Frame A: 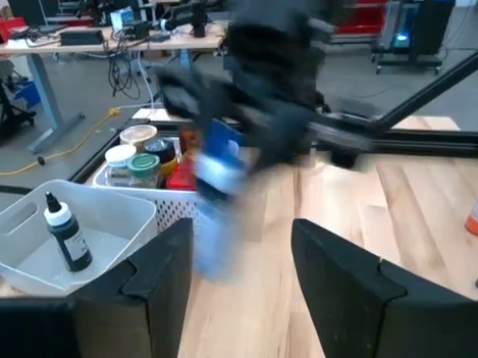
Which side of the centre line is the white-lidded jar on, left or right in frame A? left
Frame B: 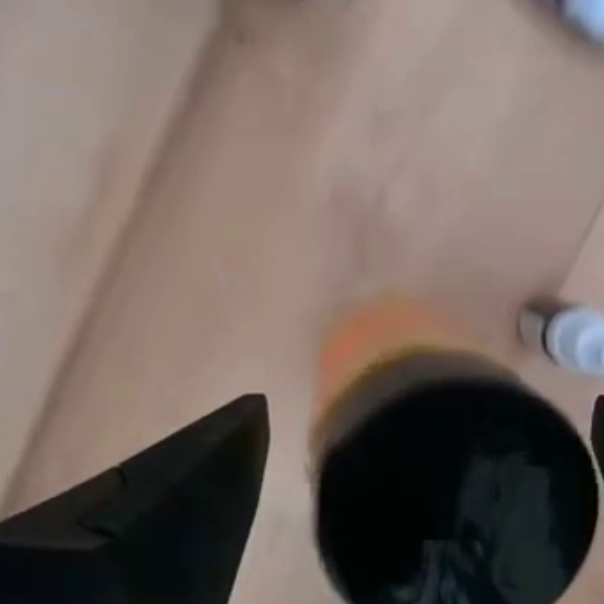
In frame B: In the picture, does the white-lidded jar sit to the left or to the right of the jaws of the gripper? right
